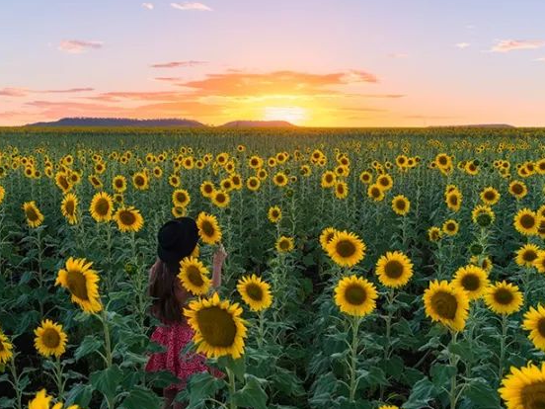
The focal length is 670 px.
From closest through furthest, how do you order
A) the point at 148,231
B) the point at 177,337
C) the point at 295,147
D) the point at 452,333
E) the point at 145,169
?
the point at 452,333 < the point at 177,337 < the point at 148,231 < the point at 145,169 < the point at 295,147

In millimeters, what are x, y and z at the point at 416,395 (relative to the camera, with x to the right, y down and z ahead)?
(958, 1286, 4522)

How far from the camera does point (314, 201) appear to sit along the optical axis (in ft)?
52.9

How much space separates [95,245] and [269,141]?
30.8 m

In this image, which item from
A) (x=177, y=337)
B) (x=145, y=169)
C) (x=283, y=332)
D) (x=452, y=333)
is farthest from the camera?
(x=145, y=169)

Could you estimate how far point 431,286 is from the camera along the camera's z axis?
16.4 ft

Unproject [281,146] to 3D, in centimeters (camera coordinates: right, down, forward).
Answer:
(41, -284, 3370)

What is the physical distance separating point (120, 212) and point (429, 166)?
1300cm

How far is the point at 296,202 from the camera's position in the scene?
50.1 feet

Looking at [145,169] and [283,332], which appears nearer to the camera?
[283,332]

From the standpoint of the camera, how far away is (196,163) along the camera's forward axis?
64.0 feet

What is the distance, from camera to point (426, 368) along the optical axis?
26.1ft

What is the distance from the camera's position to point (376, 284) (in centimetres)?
955

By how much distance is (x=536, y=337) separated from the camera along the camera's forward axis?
185 inches

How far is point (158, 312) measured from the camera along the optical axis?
5.90 m

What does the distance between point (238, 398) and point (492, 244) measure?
9.49 m

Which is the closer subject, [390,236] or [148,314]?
[148,314]

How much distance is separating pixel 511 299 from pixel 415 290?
4.80 meters

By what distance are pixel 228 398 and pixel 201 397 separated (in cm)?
29

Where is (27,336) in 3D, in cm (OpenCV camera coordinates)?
(-317, 170, 826)

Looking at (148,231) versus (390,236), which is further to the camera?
(390,236)

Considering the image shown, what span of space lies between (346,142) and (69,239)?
31877 millimetres

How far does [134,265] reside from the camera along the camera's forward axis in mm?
5174
